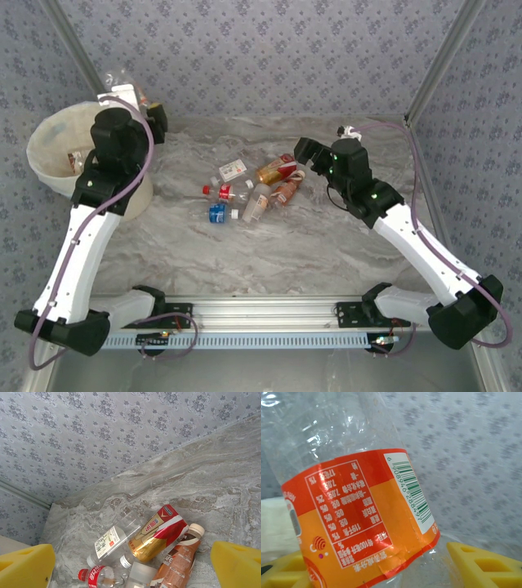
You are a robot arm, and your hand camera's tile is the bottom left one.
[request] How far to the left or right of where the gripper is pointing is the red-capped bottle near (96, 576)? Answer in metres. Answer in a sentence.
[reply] Compared with the fingertips, the red-capped bottle near (96, 576) sits off to the side by 0.084 metres left.
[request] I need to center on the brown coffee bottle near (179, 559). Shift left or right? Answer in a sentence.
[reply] In this image, the brown coffee bottle near (179, 559) sits on the gripper's right.
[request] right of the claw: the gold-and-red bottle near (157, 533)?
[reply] Yes
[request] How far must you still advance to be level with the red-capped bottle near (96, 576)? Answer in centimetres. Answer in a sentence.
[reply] Measured along the approach axis, the fingertips are short of the red-capped bottle near (96, 576) by 18.8 centimetres.
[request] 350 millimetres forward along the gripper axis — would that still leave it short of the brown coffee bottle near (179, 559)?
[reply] No
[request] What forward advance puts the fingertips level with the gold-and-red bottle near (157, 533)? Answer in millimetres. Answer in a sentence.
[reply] Along where the gripper points, the separation between its tips and the gold-and-red bottle near (157, 533) is 207 millimetres.
